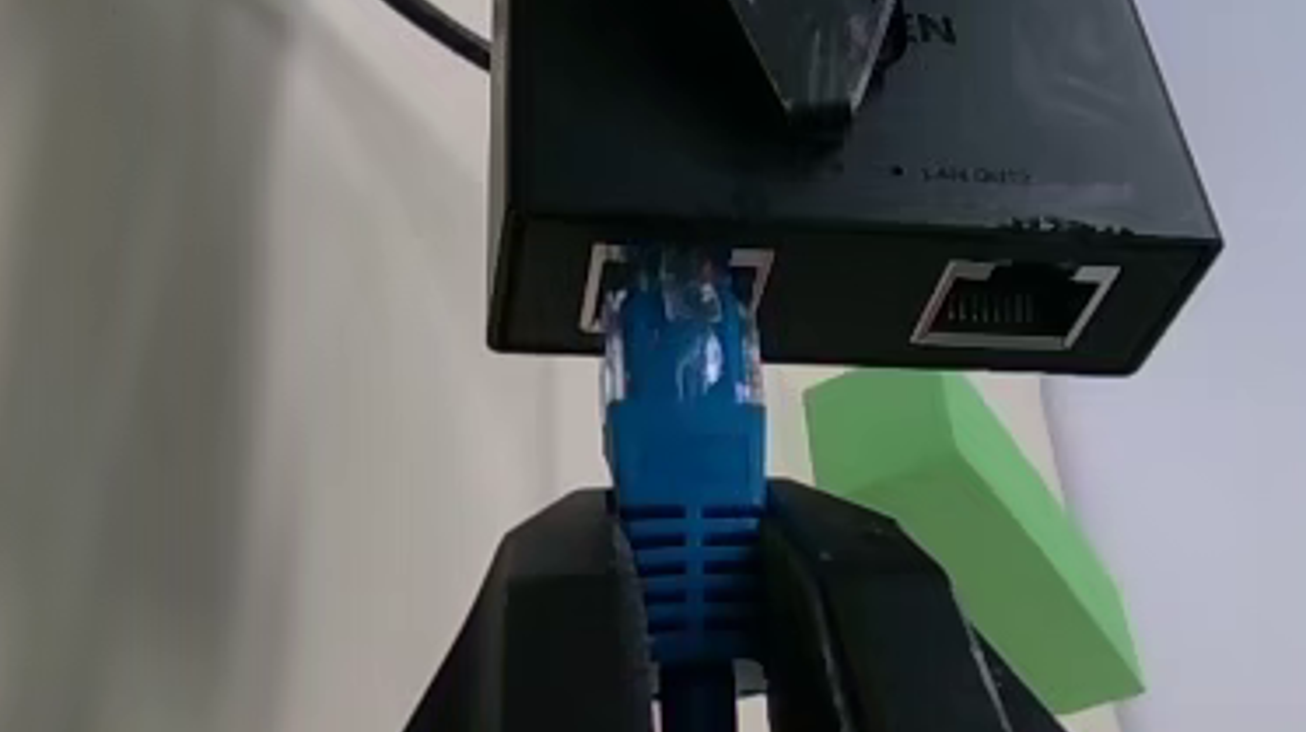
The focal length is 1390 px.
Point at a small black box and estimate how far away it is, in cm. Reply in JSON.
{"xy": [1003, 215], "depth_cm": 9.8}
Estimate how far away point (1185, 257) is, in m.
0.10
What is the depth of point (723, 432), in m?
0.10
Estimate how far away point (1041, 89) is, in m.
0.10
